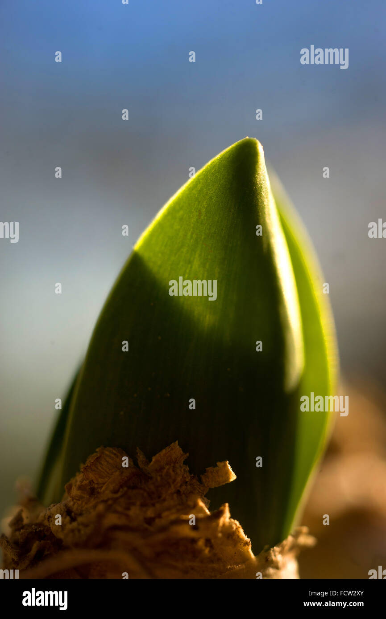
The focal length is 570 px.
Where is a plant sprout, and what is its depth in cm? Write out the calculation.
Location: (213, 348)
Edges: (213, 503), (247, 138)
Size in the image = √((247 − 213)² + (503 − 138)²) = 367 px
Actual size ≈ 3.5 cm
Distance from the camera = focal length × actual size / size in the image = 570 × 3.5 / 367 = 5.4 cm
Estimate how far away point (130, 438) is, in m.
0.054
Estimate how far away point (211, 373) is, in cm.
5.3
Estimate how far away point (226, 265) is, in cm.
5.3
